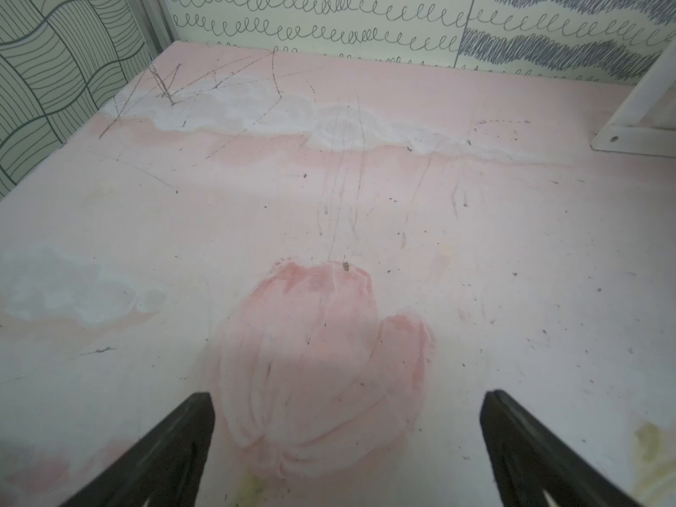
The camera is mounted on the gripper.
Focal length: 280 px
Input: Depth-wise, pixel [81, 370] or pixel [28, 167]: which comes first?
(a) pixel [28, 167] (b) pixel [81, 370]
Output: (b)
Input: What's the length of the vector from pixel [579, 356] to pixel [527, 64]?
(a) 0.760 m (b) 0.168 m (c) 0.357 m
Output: (c)
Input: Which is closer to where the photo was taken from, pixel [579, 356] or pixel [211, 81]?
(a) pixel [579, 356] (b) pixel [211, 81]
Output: (a)
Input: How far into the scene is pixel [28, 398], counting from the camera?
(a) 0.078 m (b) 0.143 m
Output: (b)
